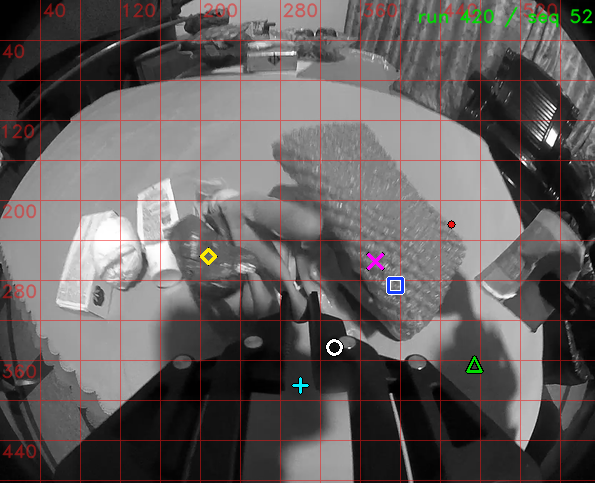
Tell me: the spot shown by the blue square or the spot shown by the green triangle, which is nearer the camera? the spot shown by the blue square
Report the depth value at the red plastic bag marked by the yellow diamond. 13.8 cm
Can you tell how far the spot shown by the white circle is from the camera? 7.9 cm
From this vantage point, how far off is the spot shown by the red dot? 22.1 cm
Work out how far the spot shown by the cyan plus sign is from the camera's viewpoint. 14.0 cm
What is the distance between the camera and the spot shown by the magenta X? 12.1 cm
